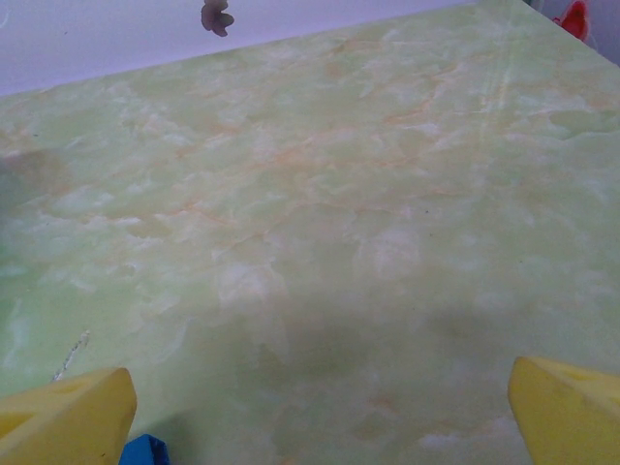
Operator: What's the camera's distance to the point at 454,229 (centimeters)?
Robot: approx. 19.5 cm
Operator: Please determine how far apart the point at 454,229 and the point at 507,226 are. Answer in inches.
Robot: approx. 1.0 in
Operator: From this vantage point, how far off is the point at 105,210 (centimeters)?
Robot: approx. 24.0 cm
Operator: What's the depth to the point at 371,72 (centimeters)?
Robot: approx. 30.7 cm
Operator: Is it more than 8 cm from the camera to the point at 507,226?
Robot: yes
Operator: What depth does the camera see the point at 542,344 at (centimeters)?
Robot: approx. 15.2 cm
